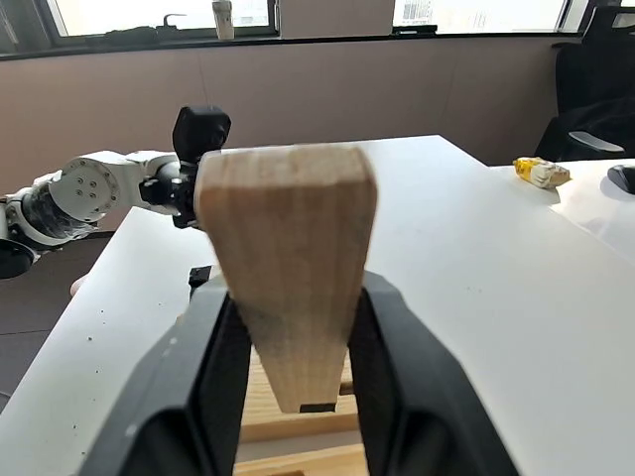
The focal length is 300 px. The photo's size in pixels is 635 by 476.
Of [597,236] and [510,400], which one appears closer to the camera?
[510,400]

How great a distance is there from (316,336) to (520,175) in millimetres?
740

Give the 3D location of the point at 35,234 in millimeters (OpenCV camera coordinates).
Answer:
(-313, -25, 345)

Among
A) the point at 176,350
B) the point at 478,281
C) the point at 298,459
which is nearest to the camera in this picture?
the point at 176,350

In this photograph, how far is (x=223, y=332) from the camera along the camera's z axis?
68mm

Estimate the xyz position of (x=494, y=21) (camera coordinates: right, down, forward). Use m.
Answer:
(0.855, -1.070, 1.362)

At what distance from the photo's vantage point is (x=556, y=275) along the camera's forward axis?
0.413 m

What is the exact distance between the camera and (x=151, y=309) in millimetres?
384

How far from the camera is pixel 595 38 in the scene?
119.8 cm

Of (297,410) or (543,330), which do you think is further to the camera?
(543,330)

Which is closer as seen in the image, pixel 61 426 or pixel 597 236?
pixel 61 426

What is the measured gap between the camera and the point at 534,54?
1.301 m

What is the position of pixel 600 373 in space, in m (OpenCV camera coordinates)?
(0.297, 0.118, 0.301)

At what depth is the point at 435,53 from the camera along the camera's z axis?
1280mm

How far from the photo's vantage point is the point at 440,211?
550mm

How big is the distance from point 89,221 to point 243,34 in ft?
4.295

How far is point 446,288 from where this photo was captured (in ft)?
1.316

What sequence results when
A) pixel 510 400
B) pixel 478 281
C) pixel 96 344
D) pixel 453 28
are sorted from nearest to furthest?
pixel 510 400
pixel 96 344
pixel 478 281
pixel 453 28

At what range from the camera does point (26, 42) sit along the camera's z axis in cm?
118.3

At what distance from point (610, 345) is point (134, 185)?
0.545 m

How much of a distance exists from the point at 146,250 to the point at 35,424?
0.267 meters

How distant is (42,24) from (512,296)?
183.5cm

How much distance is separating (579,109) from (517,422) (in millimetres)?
1516
